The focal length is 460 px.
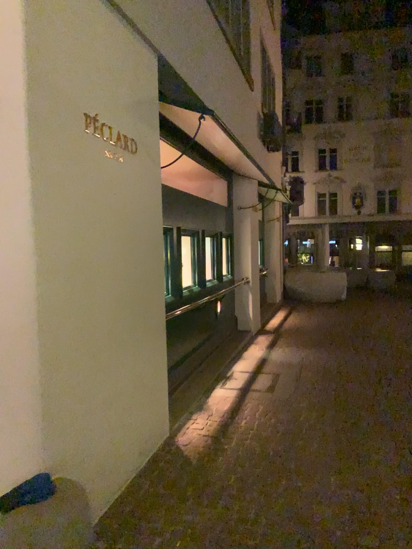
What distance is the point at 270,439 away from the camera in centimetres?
368

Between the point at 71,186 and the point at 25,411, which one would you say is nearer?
the point at 25,411

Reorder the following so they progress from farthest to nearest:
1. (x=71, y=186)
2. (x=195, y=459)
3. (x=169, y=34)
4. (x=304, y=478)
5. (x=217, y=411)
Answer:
(x=217, y=411)
(x=169, y=34)
(x=195, y=459)
(x=304, y=478)
(x=71, y=186)

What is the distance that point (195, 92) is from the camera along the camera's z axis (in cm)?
435

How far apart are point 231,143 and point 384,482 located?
129 inches

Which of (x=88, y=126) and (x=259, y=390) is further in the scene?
(x=259, y=390)

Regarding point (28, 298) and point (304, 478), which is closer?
point (28, 298)

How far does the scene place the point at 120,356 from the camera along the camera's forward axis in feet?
9.48

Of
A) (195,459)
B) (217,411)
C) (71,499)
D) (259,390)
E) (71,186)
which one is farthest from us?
(259,390)

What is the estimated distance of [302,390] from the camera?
4.75 m

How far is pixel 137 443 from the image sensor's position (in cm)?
313

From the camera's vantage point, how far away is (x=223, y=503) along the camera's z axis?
277 cm

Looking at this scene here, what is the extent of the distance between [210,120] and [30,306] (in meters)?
2.69

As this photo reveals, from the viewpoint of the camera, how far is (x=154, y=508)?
8.84 ft

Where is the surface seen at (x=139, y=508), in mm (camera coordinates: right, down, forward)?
(-383, 1401, 2686)

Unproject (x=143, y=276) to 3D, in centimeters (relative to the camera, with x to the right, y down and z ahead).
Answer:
(-45, 6, 335)

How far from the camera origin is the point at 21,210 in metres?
2.07

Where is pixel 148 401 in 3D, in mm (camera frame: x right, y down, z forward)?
(-418, 972, 3369)

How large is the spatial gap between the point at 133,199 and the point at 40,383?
4.86 feet

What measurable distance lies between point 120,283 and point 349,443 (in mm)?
2250

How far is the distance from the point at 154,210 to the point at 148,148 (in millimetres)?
465

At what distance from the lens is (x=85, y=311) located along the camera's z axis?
98.3 inches

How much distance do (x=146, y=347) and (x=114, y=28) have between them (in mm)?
2119
